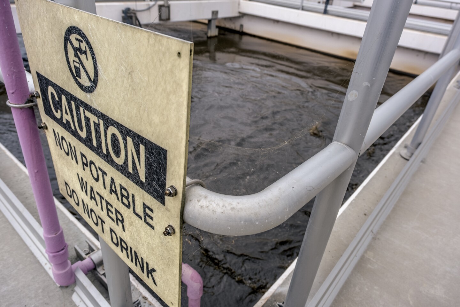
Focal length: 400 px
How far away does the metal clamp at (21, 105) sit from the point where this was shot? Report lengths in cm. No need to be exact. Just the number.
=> 64
